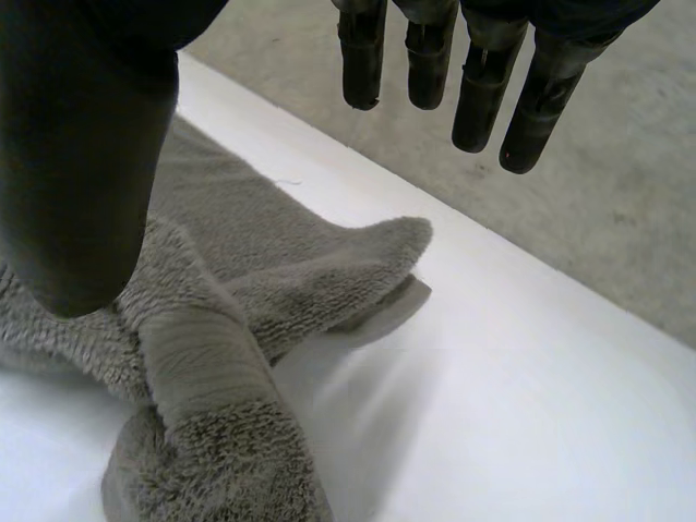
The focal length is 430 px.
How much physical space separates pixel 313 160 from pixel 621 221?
1.450ft

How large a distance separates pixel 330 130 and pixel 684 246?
0.556 metres

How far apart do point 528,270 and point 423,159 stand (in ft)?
0.797

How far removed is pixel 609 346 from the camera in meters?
0.494

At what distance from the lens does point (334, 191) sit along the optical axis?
554 millimetres

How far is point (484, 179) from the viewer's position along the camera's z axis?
2.180 ft

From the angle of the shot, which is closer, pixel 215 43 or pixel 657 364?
pixel 657 364

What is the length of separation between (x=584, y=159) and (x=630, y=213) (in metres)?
0.097

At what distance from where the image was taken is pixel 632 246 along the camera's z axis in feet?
1.979

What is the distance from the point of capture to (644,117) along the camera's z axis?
555mm

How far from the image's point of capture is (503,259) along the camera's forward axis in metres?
0.589

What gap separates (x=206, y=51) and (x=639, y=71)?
716 mm

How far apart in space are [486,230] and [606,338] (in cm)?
22.5

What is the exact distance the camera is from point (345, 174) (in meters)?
0.621

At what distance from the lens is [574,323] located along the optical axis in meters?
0.506

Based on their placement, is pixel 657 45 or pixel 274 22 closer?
pixel 657 45

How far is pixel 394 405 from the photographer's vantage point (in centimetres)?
31.4

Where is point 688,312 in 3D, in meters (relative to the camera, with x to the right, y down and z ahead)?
(0.473, 0.071, 0.596)

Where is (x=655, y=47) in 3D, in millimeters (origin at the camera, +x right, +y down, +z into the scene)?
(382, -266, 532)

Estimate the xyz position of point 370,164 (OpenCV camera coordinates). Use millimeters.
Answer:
(37, -160, 710)
